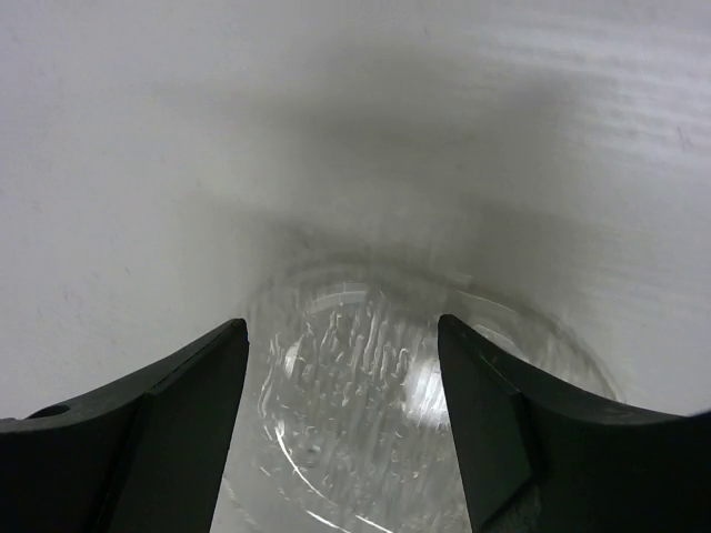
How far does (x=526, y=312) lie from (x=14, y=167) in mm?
238

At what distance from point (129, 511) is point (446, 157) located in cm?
12.1

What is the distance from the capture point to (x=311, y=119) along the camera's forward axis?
0.151 metres

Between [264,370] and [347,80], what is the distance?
123 millimetres

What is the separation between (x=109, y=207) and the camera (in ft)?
0.641

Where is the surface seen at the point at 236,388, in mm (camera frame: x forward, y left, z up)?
(133, 37, -36)

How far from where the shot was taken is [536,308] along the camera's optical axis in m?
0.144

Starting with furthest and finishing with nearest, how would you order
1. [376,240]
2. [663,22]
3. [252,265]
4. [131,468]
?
[252,265] → [376,240] → [663,22] → [131,468]

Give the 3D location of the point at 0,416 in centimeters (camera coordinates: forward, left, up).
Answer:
(28.2, 23.2, -9.6)

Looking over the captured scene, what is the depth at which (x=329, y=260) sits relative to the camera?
6.50 inches

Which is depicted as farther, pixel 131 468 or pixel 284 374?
pixel 284 374

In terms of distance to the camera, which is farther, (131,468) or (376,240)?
(376,240)

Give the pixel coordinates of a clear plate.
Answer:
[367, 411]

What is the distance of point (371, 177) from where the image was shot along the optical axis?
0.150 meters

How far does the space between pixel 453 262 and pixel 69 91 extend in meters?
0.175

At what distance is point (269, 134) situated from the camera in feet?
0.519

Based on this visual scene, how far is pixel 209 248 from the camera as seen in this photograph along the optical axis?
7.21 inches

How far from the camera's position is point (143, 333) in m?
0.212
